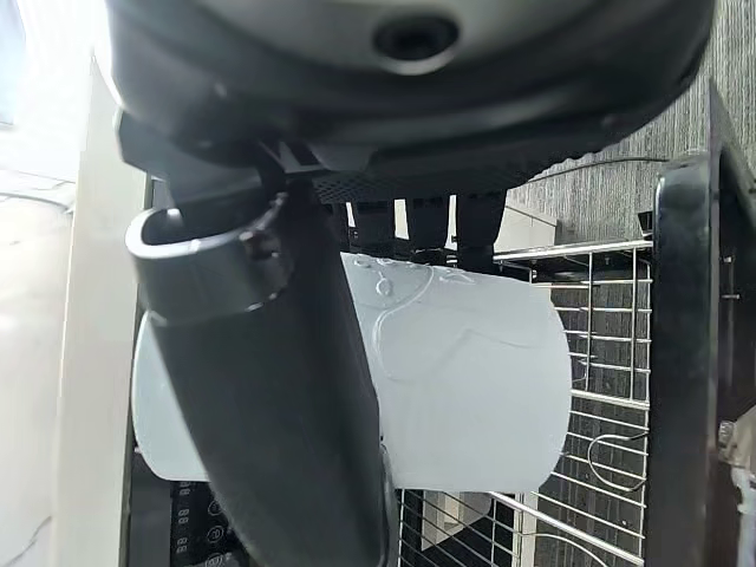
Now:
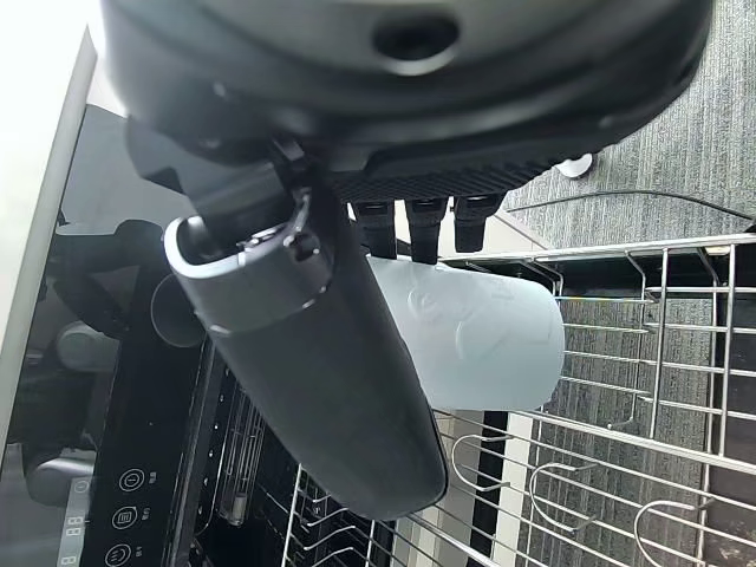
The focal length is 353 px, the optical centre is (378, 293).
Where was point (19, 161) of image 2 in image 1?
[116, 241]
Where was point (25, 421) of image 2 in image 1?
hidden
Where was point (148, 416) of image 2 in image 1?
hidden
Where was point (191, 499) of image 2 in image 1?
hidden
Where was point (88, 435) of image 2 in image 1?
hidden
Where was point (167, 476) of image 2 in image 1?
hidden
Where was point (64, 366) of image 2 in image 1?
hidden
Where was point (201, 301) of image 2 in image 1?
on the gripper
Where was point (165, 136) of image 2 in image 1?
on the gripper
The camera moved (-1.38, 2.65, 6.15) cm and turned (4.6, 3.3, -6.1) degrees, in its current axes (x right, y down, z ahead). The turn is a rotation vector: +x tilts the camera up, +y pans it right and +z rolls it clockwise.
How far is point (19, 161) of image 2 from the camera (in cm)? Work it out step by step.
Same point in image 1: (116, 241)
Lens distortion: small
Corrected for the turn = (116, 241) rotated by (-4.6, -3.3, 6.1) degrees = (92, 238)
Parallax in y = 238 − 161 = 77 px
Pixels from centre = 238 − 293 = -55 px
Depth = (focal length × move down − pixels from centre × move ahead) ÷ parallax = (353 × 2.65 − (-55) × 6.15) ÷ 77 = (935.45 − (-338.25)) ÷ 77 = 1273.7 ÷ 77 = 16.5 cm
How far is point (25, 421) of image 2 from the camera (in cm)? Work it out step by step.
Same point in image 1: hidden, so can't triangulate
Depth ≈ 17.1 cm
